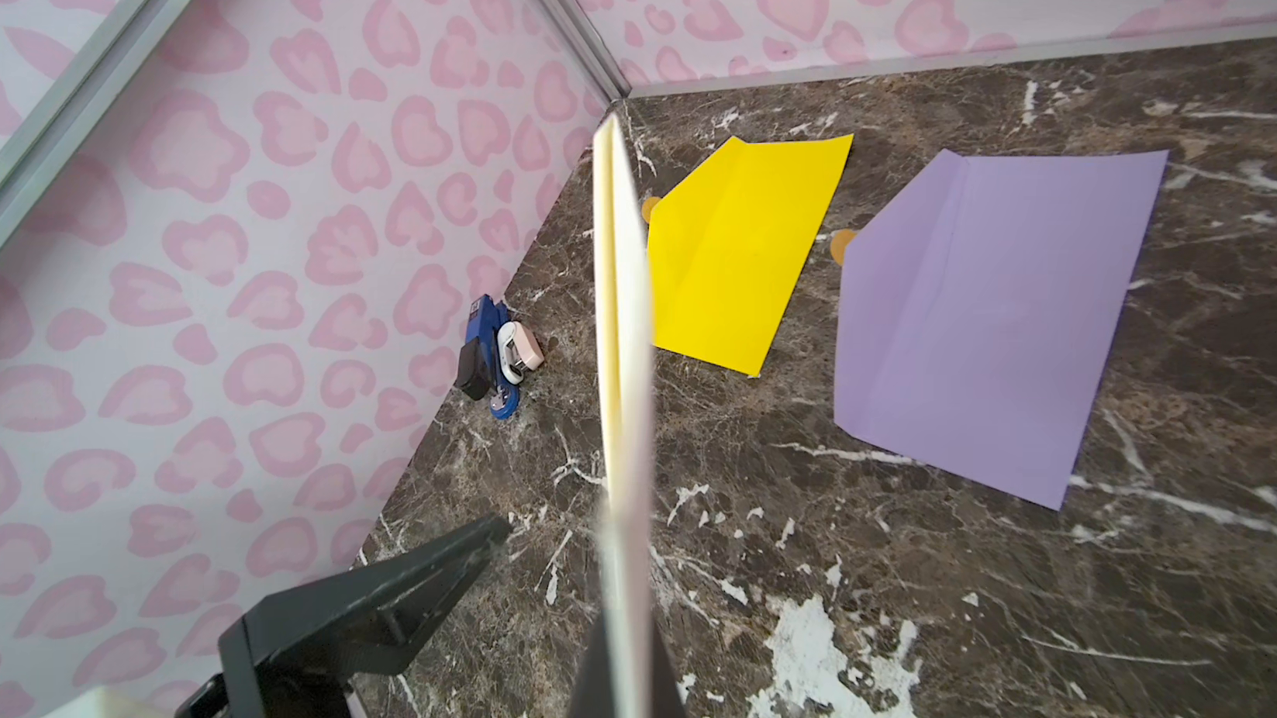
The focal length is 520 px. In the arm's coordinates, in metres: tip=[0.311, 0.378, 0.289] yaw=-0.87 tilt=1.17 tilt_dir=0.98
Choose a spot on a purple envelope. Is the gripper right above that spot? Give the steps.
Purple envelope: pixel (990, 267)
Where the gripper would land: (902, 714)
Gap right in the image ≈ 0.124 m
Gap up in the image ≈ 0.233 m
Image right, in the arm's axes = (cos(yaw), sin(yaw)) = (cos(-0.87), sin(-0.87)) = (0.645, -0.764)
Image up, in the arm's axes = (-sin(yaw), cos(yaw)) = (0.764, 0.645)
Move = gap right * image right + gap up * image up = 0.124 * (0.645, -0.764) + 0.233 * (0.764, 0.645) = (0.258, 0.056) m
Target = tip + move = (0.311, 0.378) + (0.258, 0.056) = (0.569, 0.434) m
Length of the move = sqrt(0.258^2 + 0.056^2) = 0.264 m
Lined up (within 0.02 m)? 0.264 >= 0.02, so no
